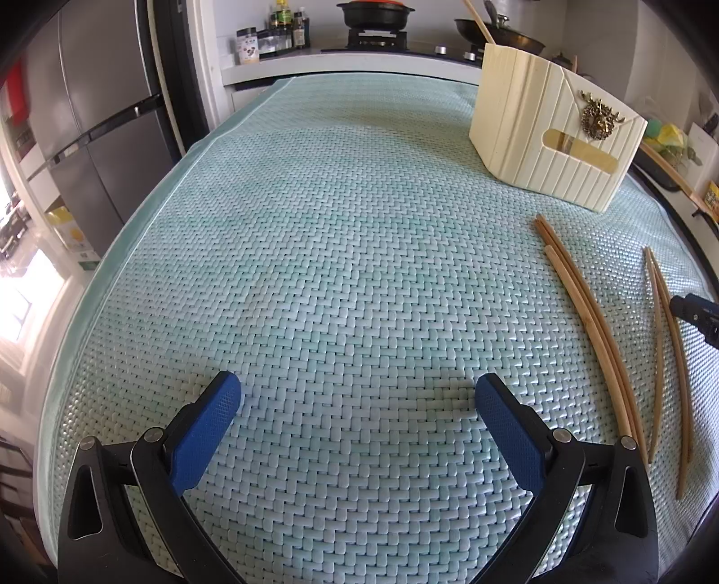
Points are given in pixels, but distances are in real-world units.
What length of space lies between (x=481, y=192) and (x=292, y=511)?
0.24 metres

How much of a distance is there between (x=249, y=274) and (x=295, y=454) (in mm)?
100

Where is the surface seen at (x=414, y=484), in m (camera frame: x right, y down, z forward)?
(0.022, 0.072, 0.088)

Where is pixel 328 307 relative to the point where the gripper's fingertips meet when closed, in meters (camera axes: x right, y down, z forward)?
(-0.014, -0.030, 0.006)

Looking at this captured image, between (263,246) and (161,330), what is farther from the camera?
(263,246)

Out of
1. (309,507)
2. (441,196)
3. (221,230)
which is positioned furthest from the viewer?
(441,196)

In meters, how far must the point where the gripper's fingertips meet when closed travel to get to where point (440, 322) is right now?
0.05

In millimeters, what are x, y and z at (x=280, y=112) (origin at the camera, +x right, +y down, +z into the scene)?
(-111, -268, 326)

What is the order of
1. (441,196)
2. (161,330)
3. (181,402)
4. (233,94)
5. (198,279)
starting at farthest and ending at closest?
(233,94) > (441,196) > (198,279) > (161,330) > (181,402)

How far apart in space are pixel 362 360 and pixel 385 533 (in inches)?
3.00

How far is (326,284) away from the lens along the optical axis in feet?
0.48

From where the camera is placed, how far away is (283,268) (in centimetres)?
15.1

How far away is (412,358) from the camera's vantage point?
0.397ft

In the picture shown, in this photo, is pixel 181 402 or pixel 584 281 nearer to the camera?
pixel 181 402

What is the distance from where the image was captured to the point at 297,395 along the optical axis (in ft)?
0.36

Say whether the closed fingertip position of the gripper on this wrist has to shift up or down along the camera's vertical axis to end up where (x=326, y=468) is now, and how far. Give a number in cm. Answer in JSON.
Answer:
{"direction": "down", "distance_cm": 3.1}

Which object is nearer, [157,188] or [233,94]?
[157,188]

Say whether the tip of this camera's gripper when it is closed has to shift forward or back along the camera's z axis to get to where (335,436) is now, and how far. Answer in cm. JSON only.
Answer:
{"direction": "back", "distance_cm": 3.0}

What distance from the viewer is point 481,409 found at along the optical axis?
0.10 metres

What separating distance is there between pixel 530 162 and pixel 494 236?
0.318ft

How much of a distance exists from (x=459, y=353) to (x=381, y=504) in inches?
2.96

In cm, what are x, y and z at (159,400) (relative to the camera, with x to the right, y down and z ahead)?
(-9.7, 5.0, 10.4)

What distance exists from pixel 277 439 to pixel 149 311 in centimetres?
11.1

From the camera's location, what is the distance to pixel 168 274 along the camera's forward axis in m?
0.15

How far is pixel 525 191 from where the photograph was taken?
211 millimetres

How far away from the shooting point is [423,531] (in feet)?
0.25

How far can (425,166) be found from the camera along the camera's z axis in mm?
221
